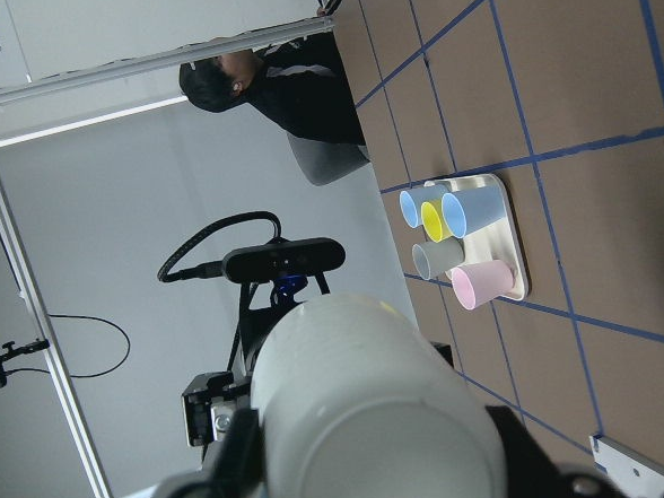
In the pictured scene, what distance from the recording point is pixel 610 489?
4.20 inches

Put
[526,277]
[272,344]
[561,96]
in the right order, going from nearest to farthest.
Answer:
[272,344] → [561,96] → [526,277]

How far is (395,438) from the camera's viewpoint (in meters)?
0.118

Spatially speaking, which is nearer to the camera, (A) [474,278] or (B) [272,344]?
(B) [272,344]

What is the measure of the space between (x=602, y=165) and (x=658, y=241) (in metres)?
0.109

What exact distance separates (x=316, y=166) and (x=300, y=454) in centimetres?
207.3

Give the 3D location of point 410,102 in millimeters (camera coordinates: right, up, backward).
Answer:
(161, 301, -1072)

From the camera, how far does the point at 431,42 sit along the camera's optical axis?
3.015 ft

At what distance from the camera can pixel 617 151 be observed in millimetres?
591

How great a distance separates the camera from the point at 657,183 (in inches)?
21.70

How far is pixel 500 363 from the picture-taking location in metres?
1.039

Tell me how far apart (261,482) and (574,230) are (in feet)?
2.213

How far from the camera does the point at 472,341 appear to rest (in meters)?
1.140

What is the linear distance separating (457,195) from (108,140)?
1.869 meters

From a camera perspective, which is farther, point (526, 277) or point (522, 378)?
point (522, 378)

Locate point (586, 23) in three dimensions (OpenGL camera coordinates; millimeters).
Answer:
(281, 249, -574)

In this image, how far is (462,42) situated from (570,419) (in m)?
0.631

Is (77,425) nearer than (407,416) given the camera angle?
No

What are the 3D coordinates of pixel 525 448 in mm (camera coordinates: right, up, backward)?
(46, -48, -126)

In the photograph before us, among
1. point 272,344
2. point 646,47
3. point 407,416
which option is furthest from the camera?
point 646,47

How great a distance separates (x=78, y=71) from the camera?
127.2 cm

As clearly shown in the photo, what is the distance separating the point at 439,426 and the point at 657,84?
534 millimetres

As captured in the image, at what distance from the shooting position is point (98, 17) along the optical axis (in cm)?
226.5
